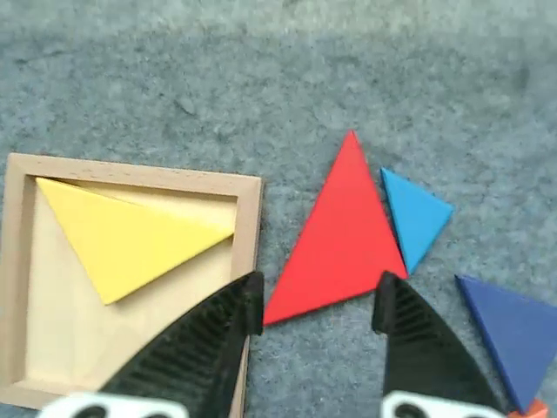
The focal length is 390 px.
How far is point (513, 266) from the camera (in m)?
0.17
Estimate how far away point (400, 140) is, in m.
0.17
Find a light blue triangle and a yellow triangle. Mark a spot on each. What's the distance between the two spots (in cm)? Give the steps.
Light blue triangle: at (420, 215), depth ≈ 16.2 cm
Yellow triangle: at (126, 243), depth ≈ 17.7 cm
Gap across the image ≈ 12.8 cm
Depth gap = 17.7 - 16.2 = 1.5 cm
Total distance = √(gap across the image² + depth gap²) = √(12.8² + 1.5²) = 12.9 cm
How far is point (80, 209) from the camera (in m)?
0.18
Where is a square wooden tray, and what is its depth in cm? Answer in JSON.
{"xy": [64, 341], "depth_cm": 19.1}
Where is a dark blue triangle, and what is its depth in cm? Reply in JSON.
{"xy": [517, 324], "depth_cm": 15.9}
